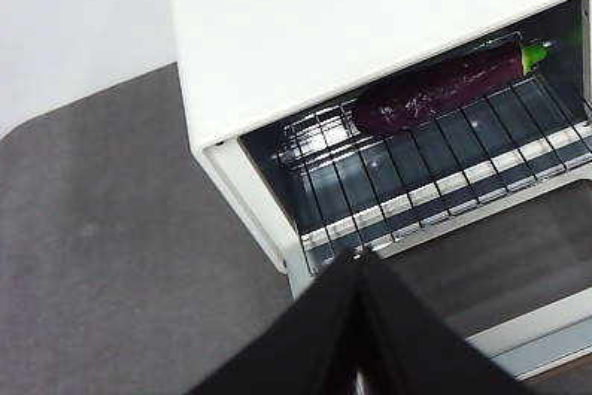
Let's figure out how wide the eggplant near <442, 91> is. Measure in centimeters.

roughly 3.9 centimeters

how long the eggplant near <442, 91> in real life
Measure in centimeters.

roughly 17.0 centimeters

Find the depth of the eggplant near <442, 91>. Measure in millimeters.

roughly 538 millimeters

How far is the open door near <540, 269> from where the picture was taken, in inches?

roughly 21.4 inches

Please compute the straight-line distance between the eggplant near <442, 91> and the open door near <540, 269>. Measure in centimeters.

roughly 16.3 centimeters

